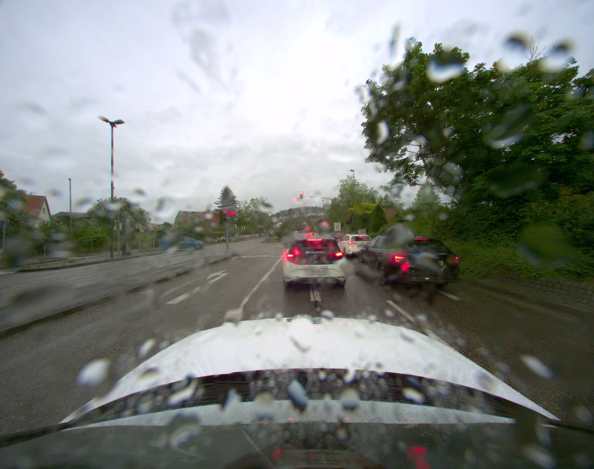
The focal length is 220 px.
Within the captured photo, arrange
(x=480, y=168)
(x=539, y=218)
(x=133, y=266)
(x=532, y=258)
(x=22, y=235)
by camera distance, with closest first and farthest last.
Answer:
(x=532, y=258), (x=539, y=218), (x=480, y=168), (x=133, y=266), (x=22, y=235)

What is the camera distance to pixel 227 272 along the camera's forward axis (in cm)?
877

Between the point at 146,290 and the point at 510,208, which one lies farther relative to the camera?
the point at 510,208

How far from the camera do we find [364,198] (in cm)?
5242

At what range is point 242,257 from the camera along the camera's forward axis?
14.7 metres

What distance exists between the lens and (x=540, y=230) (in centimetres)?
677

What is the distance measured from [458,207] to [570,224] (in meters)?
4.17

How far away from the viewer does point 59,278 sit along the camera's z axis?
344 inches

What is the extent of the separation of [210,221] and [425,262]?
81.2 metres

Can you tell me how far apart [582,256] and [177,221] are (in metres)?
84.3

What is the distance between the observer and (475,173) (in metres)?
10.9

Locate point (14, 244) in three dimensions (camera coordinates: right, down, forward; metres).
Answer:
(-35.87, 1.46, 27.84)

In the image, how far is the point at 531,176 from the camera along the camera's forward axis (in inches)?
305

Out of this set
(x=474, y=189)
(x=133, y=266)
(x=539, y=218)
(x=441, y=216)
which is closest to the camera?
(x=539, y=218)

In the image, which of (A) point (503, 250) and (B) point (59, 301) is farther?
(A) point (503, 250)

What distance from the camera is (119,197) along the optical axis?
6668 centimetres

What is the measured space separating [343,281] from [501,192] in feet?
29.3

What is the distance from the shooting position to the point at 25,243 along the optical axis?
29.8 meters

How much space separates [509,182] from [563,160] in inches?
53.6

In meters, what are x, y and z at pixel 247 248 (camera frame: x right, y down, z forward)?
(-5.63, 1.58, 23.20)

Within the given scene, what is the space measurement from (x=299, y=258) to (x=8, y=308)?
237 inches

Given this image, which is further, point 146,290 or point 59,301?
point 146,290

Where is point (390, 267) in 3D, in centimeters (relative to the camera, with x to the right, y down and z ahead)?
(232, 89, 577)
